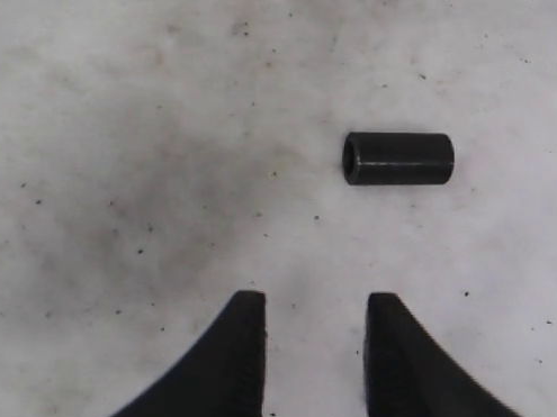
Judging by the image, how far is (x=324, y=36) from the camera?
0.190m

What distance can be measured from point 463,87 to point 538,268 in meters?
0.069

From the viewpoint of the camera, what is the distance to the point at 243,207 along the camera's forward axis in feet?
0.589

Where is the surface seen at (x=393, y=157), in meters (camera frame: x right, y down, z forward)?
(0.036, -0.016, 0.173)

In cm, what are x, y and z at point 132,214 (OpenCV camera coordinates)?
(-4.5, 0.2, 17.5)

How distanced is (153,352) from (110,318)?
16mm

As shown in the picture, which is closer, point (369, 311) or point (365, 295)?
point (369, 311)

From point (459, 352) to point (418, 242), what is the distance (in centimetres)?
3.8

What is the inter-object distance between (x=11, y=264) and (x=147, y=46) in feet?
0.256

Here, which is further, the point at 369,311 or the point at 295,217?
the point at 295,217

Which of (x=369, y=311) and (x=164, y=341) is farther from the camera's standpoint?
(x=164, y=341)

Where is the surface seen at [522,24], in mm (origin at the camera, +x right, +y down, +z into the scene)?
(92, -69, 202)

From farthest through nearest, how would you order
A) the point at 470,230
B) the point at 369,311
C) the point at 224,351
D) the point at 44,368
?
1. the point at 470,230
2. the point at 44,368
3. the point at 369,311
4. the point at 224,351

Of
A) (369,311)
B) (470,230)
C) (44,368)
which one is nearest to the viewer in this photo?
(369,311)

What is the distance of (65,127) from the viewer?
174mm

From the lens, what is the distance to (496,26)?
0.200m

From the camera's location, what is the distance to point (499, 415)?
0.242 ft

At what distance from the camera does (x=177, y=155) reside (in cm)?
17.8

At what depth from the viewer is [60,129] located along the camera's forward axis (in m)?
0.174

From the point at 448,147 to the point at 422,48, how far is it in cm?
4.2

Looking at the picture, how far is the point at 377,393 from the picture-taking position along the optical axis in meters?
0.105

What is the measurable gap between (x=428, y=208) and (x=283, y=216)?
5.0 cm

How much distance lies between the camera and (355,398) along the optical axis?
0.584ft
